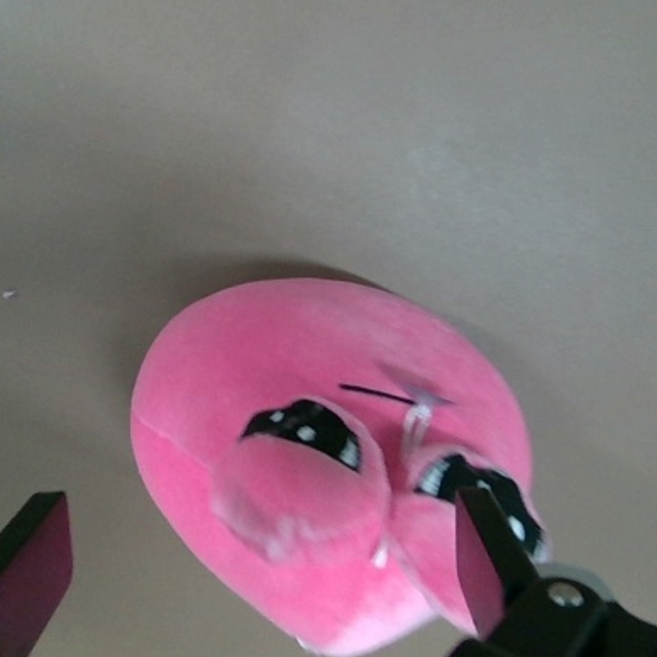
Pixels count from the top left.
How far should the end effector advance along its axis to be level with the toy at <312, 417>? Report lengths in centimetres. Just the number.
4.6
Shift needed to aim at the toy at <312, 417>, excluding any forward motion? Report lengths in centimetres. Just the number. Use signs: + is left and up.
[-1.3, 0.5]
